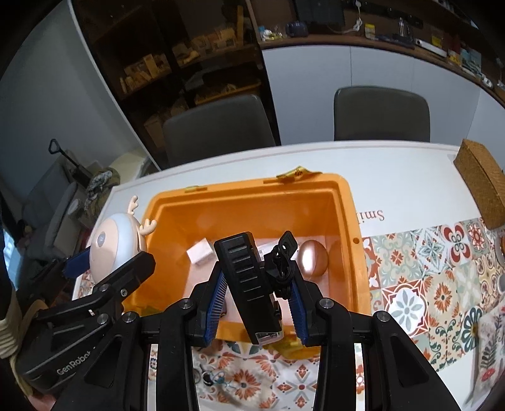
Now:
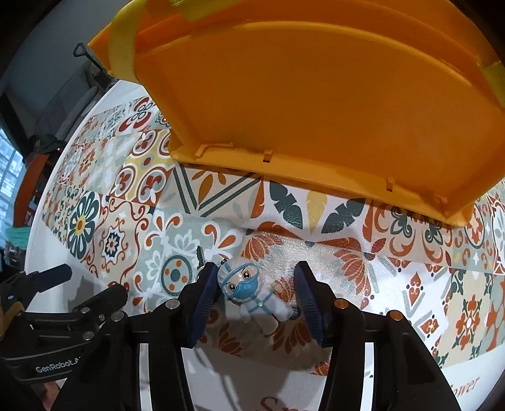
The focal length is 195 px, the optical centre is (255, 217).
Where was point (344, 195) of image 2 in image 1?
hidden
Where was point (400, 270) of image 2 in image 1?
[291, 364]
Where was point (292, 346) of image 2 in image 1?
[246, 397]
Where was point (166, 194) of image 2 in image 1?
hidden
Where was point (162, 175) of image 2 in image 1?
hidden
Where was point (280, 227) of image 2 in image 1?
[231, 354]
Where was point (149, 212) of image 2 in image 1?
hidden
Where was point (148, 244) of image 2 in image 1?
hidden
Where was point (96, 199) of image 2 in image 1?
hidden
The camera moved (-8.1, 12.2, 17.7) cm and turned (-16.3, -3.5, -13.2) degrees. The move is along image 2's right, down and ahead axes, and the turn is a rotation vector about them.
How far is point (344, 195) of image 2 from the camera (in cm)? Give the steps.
Same point in image 1: hidden, so can't triangulate
Depth ≈ 13.9 cm
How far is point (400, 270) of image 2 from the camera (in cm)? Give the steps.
Same point in image 1: (291, 364)
Lens distortion: too large to triangulate
Depth ≈ 11.1 cm
